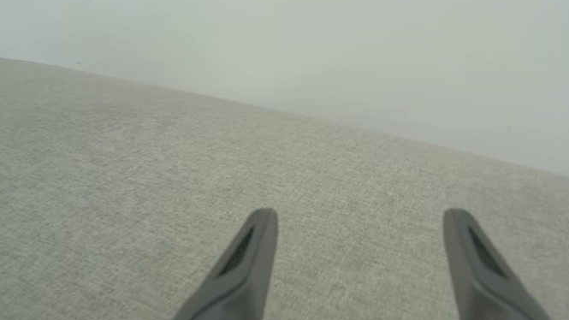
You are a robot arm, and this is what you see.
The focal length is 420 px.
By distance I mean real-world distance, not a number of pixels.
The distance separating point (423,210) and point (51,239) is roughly seventeen centimetres.
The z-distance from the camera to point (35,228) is twenty centimetres.
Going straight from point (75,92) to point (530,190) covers thirty-seven centimetres.
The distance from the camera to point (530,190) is twenty-four centimetres.
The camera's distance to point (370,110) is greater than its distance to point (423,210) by thirty-one centimetres.
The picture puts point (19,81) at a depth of forty-two centimetres.
